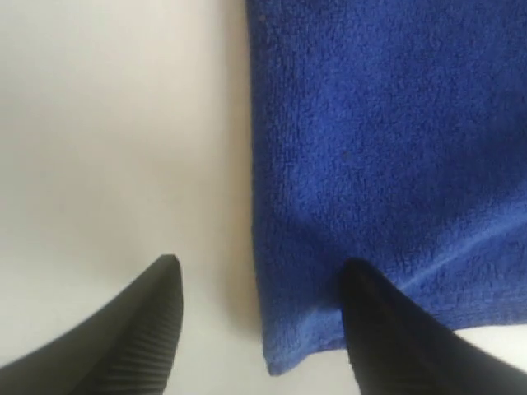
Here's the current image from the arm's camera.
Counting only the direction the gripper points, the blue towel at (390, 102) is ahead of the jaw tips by 0.03 m.
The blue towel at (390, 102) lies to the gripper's right.
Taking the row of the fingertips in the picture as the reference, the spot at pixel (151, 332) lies below it.
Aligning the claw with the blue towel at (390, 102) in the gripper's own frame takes 0.04 m right and 0.05 m up.
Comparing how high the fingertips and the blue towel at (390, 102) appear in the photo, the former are lower.
